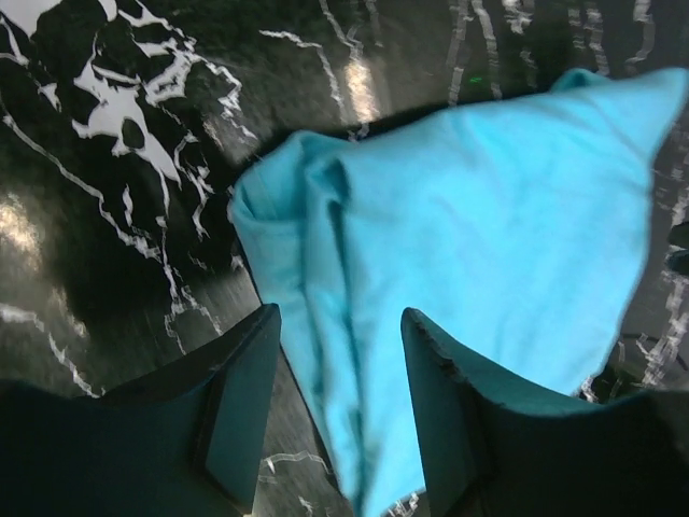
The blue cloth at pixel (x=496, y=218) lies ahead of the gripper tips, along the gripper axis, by 5.2 cm.
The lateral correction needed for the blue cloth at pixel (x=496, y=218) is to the right.
